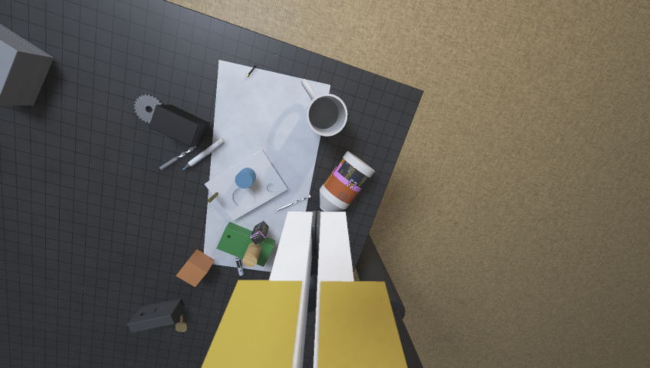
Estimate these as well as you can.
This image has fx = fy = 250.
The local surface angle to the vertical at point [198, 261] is 0°.
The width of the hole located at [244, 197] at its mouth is 48 millimeters.
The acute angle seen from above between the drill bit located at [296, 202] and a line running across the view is 23°.
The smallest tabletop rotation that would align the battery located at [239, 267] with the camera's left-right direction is 84°.
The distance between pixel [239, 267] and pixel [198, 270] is 86 millimeters.
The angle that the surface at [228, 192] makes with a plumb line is 90°.
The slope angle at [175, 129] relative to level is 0°.
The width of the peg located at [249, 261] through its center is 28 millimeters.
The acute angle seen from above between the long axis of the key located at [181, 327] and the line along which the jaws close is 79°.
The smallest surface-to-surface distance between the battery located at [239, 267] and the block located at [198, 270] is 49 millimeters.
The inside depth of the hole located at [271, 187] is 5 millimeters.
